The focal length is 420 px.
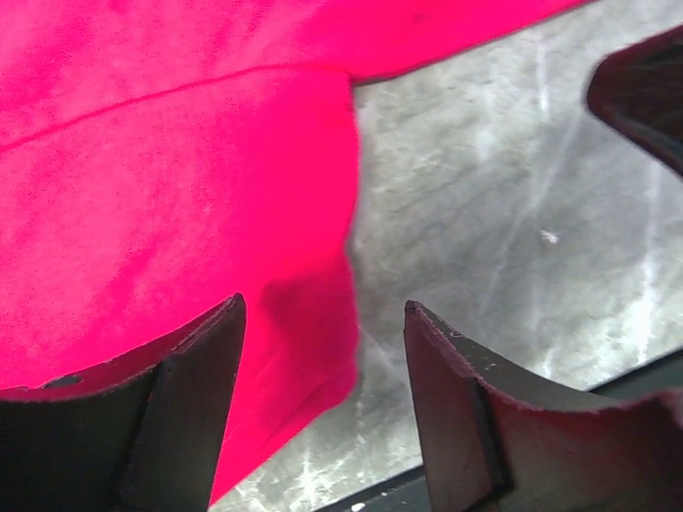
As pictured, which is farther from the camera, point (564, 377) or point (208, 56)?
point (564, 377)

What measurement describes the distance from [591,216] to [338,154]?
111 mm

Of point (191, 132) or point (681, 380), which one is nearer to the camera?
point (191, 132)

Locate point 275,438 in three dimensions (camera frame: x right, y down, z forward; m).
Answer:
(-0.028, 0.080, 0.184)

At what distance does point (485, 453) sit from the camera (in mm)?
66

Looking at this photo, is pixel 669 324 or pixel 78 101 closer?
pixel 78 101

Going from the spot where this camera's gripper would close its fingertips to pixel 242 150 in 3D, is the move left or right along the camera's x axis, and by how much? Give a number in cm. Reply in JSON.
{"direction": "left", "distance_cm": 3.2}

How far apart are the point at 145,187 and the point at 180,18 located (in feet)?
0.21

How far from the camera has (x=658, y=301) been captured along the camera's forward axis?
18.4 centimetres

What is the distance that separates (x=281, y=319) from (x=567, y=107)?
0.15 m

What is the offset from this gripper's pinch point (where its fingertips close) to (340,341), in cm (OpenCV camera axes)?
(0.6, 1.8, 3.1)

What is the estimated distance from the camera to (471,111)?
169 mm

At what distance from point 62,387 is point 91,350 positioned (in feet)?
0.39

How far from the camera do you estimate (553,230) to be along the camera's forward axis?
178 mm

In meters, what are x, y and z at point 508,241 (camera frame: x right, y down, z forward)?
(0.072, -0.007, 0.177)

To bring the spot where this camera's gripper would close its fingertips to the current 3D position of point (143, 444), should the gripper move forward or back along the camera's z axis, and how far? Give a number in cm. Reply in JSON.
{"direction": "back", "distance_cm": 7.4}

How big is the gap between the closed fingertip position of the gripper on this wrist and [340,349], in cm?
3.8

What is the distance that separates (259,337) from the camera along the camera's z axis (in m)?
0.18

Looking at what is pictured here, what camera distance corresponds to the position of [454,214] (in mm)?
175

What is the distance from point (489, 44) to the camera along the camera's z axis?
0.17 m

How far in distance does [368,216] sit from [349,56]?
0.06 metres

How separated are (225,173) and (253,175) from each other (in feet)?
0.04

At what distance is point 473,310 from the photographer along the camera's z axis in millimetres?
181

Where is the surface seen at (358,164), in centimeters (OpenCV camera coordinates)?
(0.7, -3.8, 16.9)

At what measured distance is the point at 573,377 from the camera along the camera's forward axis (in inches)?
7.41
